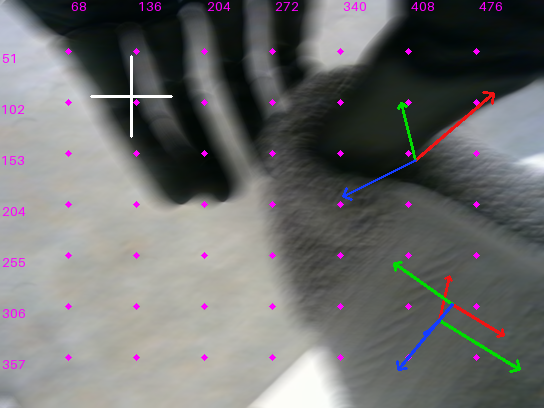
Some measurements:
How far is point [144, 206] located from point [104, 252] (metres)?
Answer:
0.120 m.
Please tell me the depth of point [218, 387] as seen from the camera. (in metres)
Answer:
0.673 m.
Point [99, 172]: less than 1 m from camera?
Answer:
Yes.
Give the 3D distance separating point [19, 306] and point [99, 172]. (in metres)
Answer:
0.288 m.
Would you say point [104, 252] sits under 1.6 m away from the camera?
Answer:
Yes.
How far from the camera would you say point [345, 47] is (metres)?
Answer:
0.876 m.
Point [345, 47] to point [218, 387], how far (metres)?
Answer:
0.868 m.
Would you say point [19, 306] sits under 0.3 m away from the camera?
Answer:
No.
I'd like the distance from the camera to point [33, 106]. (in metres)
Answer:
0.673 m.
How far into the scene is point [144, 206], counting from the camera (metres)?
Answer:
0.694 m.
